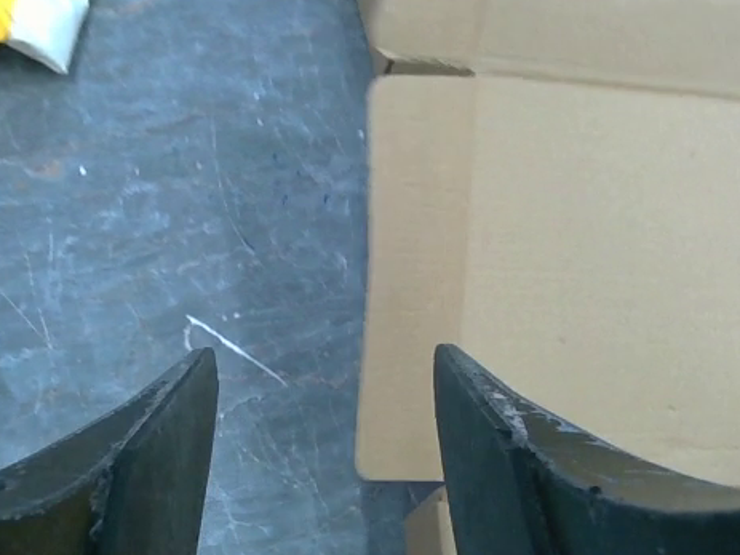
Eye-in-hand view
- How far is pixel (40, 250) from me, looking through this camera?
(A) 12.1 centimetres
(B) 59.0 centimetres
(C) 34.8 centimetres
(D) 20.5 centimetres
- C
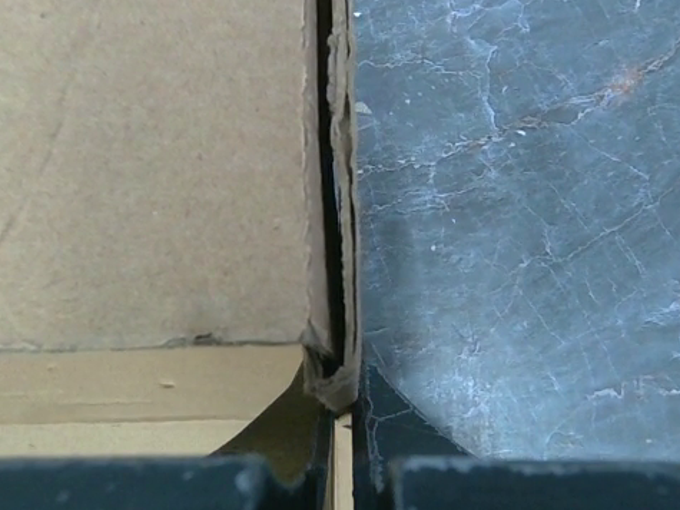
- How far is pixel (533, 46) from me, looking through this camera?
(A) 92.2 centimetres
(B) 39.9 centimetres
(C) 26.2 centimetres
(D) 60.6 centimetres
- C
